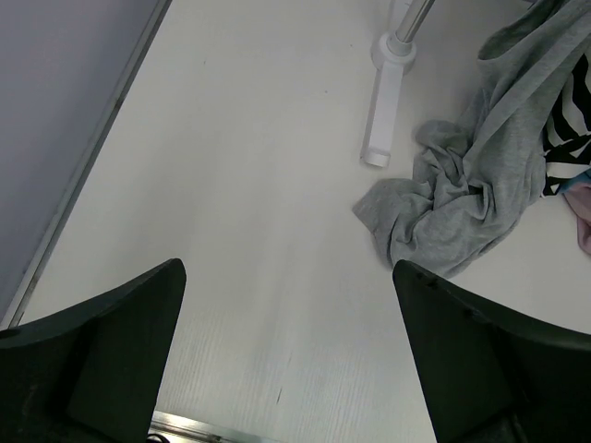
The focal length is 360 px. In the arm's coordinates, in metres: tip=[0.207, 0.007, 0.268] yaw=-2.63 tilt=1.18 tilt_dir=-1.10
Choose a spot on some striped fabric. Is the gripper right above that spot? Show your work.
Striped fabric: pixel (567, 131)
Going straight down, the gripper lands at: (271, 316)
Error right in the image ≈ 0.335 m
Error up in the image ≈ 0.209 m
Image right, in the arm's axes = (cos(yaw), sin(yaw)) = (cos(-2.63), sin(-2.63)) = (-0.872, -0.490)
Image up, in the arm's axes = (-sin(yaw), cos(yaw)) = (0.490, -0.872)
Move = error right × image right + error up × image up = 0.335 × (-0.872, -0.490) + 0.209 × (0.490, -0.872) = (-0.190, -0.346) m
Target = tip + move = (0.207, 0.007) + (-0.190, -0.346) = (0.017, -0.339) m
Distance to move = √((-0.190)² + (-0.346)²) = 0.395 m
Lined up (within 0.02 m)? 0.395 ≥ 0.02, so no
